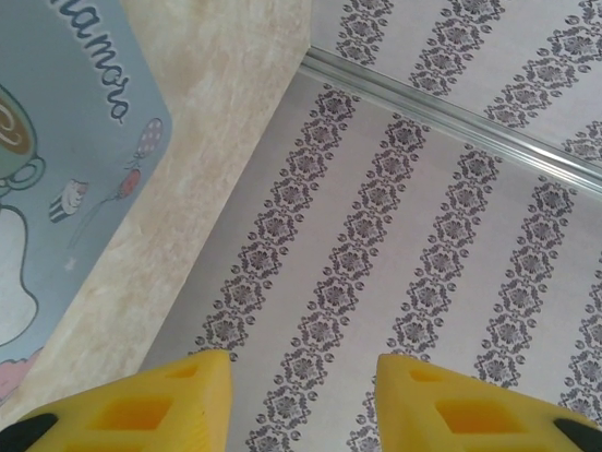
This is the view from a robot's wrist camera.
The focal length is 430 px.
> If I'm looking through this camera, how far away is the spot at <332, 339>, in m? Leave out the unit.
0.663
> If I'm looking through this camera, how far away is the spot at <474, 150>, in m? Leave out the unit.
0.737
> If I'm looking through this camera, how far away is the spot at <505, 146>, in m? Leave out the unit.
0.723
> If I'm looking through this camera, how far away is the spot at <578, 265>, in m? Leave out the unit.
0.695
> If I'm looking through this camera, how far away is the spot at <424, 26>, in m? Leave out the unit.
0.595
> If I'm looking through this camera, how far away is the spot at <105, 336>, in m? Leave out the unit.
0.412
